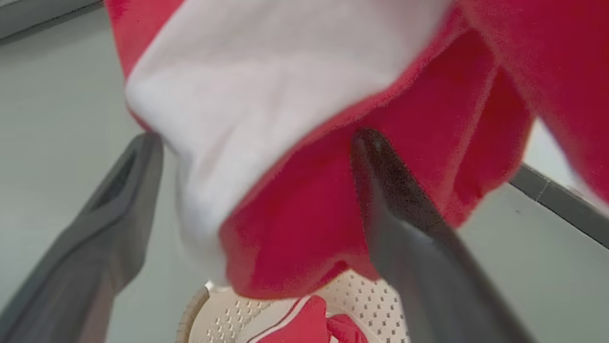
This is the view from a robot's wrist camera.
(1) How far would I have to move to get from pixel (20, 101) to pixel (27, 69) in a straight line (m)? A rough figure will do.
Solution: Looks like 0.08 m.
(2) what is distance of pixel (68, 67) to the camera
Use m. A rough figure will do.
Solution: Its depth is about 0.70 m.
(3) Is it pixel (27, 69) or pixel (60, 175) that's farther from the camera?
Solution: My answer is pixel (27, 69).
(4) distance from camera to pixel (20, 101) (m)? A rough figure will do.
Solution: The camera is 0.64 m from pixel (20, 101).
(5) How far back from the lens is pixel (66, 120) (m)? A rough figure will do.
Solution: I'd say 0.61 m.
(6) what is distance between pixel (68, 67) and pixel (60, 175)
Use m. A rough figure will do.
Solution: Straight line: 0.26 m.
